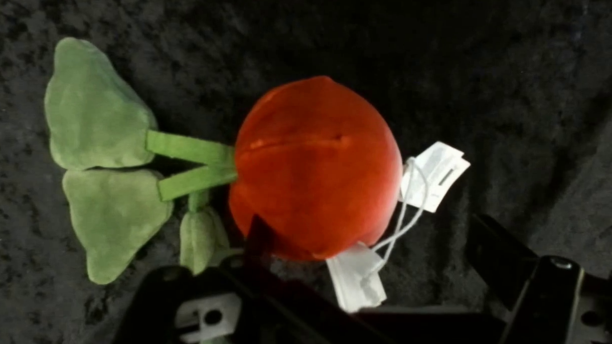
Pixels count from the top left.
Could you estimate how far pixel <437, 152> is from the camera? Tell me briefly. The camera is separated from pixel <437, 152> by 7.7in.
Camera-to-pixel <51, 77> range? Tell me briefly. The depth at pixel <51, 77> is 7.9in.
Estimate, in the real 3D scene, the distance from pixel <51, 77> to pixel <106, 242>. Tell me briefly. The straight-line distance between pixel <51, 77> and pixel <106, 242> is 3.7in.
Can you tell how far pixel <106, 242> is from the camera? Tell me briefly. Measured from the camera, pixel <106, 242> is 7.7in away.
what is distance of pixel <257, 59> to the camera
Tell me briefly. Pixel <257, 59> appears at a camera distance of 7.6in.
please estimate depth for pixel <40, 242>
Tell me briefly. The estimated depth of pixel <40, 242> from the camera is 8.7in.
